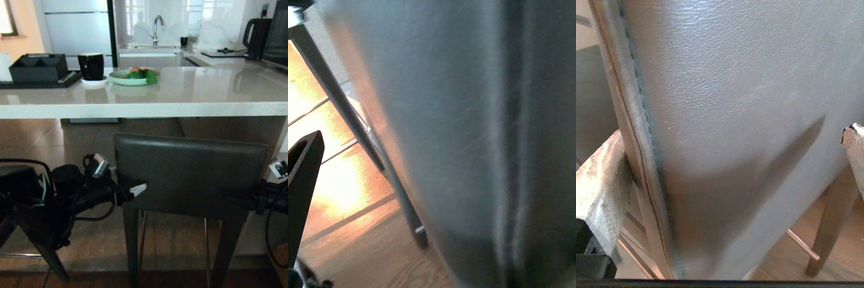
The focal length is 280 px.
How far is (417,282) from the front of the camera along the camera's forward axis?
0.70 m

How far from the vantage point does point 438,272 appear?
71.0 cm

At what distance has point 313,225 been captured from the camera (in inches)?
34.33

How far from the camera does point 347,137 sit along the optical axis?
114.1 centimetres

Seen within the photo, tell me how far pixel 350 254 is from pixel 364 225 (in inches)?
3.75

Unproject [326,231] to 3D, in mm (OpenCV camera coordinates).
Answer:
(-332, 274, 847)

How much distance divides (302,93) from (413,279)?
116.8 cm

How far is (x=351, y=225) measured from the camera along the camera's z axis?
33.36 inches

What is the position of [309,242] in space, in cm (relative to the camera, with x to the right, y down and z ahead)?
(-37.8, 30.4, 83.2)

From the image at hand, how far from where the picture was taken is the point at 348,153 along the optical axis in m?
1.07

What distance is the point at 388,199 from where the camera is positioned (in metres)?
0.90

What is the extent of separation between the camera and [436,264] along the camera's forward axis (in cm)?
72.7

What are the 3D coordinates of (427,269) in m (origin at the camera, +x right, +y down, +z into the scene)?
(-0.011, 0.325, 0.715)

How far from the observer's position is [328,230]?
84.8 centimetres
